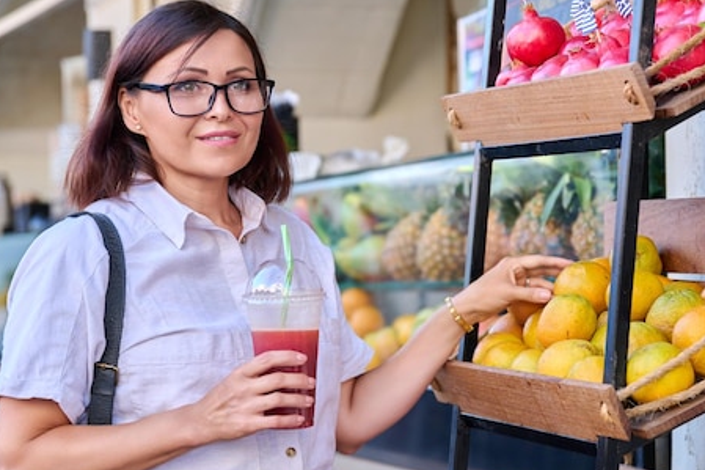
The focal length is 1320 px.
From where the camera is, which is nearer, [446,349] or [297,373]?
[297,373]

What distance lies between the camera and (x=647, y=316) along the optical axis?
2.27m

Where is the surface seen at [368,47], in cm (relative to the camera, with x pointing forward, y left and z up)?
(731, -9, 103)

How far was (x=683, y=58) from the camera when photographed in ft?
6.92

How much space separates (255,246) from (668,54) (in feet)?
2.61

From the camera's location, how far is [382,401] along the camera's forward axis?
8.22ft

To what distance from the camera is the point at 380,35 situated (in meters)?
7.29

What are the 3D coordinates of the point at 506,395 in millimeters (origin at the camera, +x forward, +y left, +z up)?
(2230, -261, -271)

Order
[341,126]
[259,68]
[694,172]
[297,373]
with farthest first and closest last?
[341,126], [694,172], [259,68], [297,373]

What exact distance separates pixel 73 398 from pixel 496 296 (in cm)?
80

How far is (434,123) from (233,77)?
5.69 m

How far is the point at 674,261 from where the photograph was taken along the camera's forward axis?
2.52m

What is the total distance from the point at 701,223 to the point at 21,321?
4.10 ft

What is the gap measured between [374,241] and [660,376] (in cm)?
258

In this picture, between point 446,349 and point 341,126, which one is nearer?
point 446,349

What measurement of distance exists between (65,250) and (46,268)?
4 cm

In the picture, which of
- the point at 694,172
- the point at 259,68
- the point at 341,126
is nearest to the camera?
the point at 259,68

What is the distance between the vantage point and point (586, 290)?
7.53 feet

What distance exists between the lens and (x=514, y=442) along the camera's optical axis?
11.3 ft

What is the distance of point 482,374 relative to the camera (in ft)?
7.50

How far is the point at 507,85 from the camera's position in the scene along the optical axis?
2234 mm

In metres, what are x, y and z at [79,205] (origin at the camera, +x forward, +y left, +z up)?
(2.31, 0.48, 0.05)
